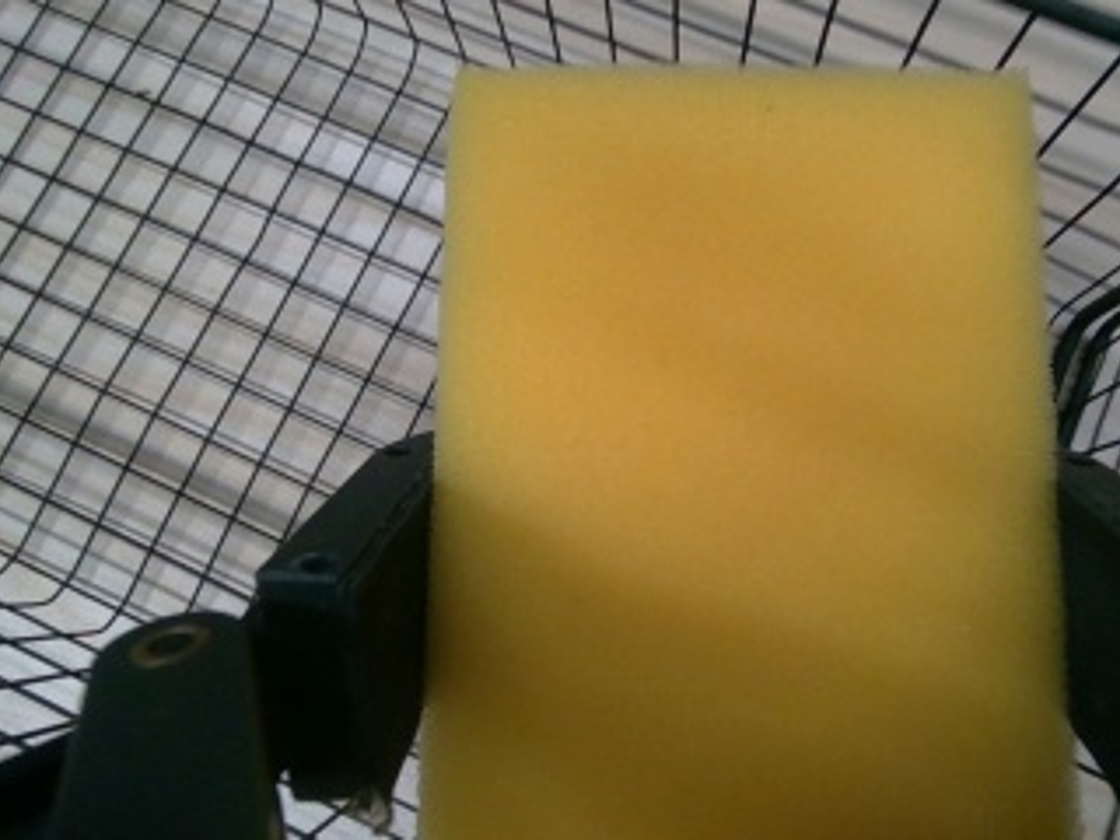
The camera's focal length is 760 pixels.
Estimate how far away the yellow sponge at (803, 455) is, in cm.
8.0
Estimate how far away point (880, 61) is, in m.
0.180
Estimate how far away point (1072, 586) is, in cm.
7.8
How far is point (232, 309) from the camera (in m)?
0.174
